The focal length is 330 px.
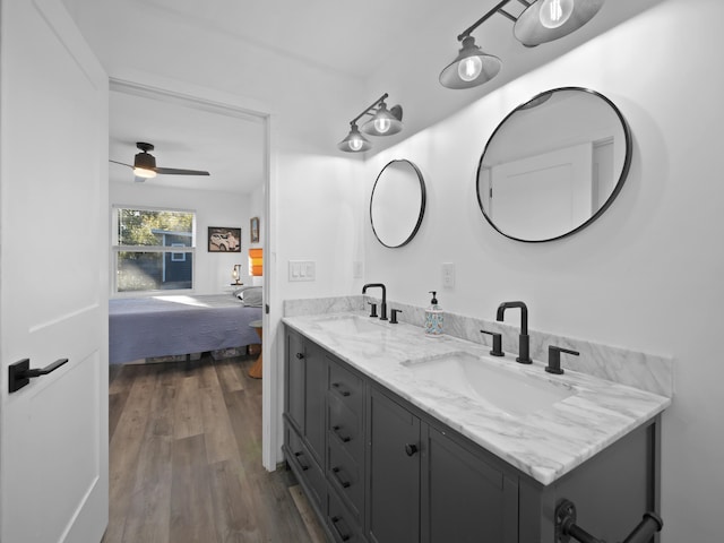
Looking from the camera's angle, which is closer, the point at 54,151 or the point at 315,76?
the point at 54,151

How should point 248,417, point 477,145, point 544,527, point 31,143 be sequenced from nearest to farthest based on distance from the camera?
point 544,527 < point 31,143 < point 477,145 < point 248,417

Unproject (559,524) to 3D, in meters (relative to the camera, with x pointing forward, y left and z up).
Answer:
(0.62, -0.37, -0.47)

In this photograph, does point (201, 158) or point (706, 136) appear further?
point (201, 158)

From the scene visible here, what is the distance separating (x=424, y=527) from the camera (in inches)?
34.6

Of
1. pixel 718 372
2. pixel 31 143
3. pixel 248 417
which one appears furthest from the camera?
pixel 248 417

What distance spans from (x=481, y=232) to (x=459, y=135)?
0.48 m

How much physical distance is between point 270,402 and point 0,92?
1.75 m

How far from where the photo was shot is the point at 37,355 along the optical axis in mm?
1016

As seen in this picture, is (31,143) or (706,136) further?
(31,143)

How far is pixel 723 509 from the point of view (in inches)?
32.1

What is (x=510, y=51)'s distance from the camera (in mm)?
1305

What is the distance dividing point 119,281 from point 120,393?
3.05 metres

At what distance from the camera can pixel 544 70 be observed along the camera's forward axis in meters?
1.18

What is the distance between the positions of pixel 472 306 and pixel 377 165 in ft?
3.79

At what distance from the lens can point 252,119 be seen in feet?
6.56

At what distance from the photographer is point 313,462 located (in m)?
1.58

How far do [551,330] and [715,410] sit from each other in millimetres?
433

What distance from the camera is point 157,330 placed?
11.5 feet

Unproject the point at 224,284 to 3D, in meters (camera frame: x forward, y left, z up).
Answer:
(6.09, 2.53, -0.24)

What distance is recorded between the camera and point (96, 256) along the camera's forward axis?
4.78ft

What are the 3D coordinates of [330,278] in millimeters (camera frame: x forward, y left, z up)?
(2189, 205, -49)

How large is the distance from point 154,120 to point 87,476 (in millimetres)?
3001
